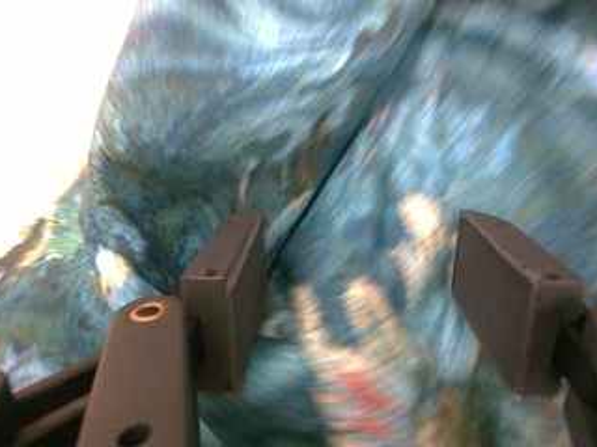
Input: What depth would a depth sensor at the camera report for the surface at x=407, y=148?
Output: Looks like 5.1 inches.
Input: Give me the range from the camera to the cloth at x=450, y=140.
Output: 5.1 inches, roughly.
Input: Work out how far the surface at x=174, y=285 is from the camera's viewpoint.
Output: Maybe 4.6 inches.
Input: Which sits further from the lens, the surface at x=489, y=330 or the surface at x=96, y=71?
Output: The more distant is the surface at x=96, y=71.
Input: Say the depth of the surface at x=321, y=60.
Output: 5.0 inches, roughly.
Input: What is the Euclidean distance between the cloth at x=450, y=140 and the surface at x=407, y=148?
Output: 0.6 inches
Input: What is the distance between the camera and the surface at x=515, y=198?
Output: I'd estimate 4.7 inches.
